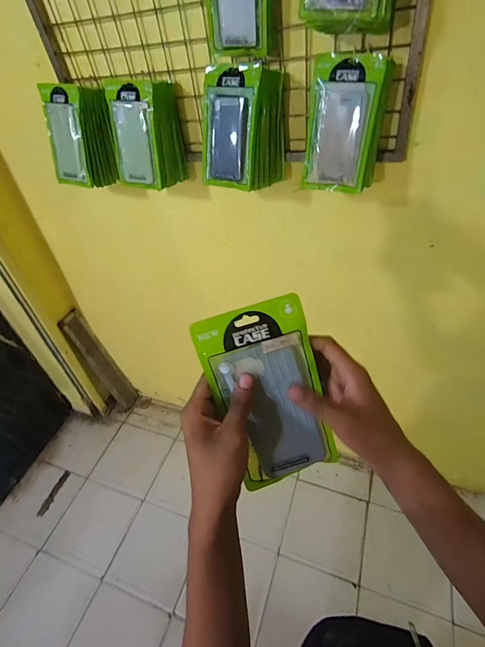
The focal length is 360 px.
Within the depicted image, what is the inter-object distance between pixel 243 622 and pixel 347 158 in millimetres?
703

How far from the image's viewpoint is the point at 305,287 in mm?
1075

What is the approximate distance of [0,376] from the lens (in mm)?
1523

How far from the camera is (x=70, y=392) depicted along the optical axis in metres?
1.751

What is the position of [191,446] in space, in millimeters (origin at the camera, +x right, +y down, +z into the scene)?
(-51, 122, 354)

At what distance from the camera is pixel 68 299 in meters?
1.547

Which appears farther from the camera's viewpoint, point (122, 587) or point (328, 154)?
point (122, 587)

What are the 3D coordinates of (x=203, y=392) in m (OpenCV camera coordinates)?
(-0.040, 0.071, 0.367)

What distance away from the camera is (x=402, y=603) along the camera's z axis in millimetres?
1254

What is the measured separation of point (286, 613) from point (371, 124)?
1.568 metres

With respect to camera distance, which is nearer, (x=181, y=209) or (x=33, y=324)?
(x=181, y=209)

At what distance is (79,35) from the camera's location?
80.3 cm

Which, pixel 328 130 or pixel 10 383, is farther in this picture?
pixel 10 383

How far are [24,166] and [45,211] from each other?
0.154m

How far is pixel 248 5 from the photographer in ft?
2.035

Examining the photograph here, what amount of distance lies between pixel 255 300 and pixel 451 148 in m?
0.661

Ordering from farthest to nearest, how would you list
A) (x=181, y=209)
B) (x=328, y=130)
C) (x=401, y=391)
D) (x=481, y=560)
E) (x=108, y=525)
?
1. (x=108, y=525)
2. (x=401, y=391)
3. (x=181, y=209)
4. (x=328, y=130)
5. (x=481, y=560)

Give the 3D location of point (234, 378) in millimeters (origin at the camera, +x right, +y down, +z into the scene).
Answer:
(-8, 57, 368)

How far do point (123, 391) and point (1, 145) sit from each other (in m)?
1.219

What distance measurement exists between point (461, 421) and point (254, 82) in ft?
4.500

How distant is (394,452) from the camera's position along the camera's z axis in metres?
0.345

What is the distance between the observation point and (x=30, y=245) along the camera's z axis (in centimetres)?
134.6

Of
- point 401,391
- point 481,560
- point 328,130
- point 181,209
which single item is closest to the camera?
point 481,560
